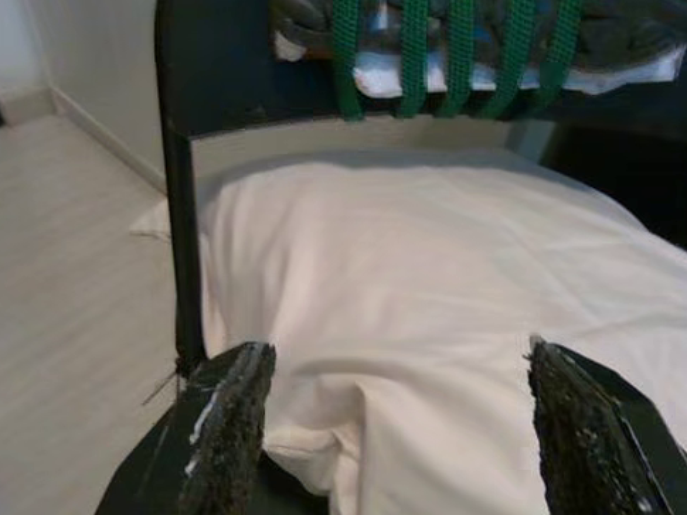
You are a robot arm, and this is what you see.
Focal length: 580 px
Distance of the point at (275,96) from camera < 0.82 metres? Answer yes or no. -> Yes
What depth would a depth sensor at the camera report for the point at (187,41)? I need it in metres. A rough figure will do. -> 0.37 metres, roughly.
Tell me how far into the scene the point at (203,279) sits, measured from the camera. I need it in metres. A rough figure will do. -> Maybe 0.44 metres.
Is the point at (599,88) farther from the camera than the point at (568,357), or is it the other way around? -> The point at (599,88).
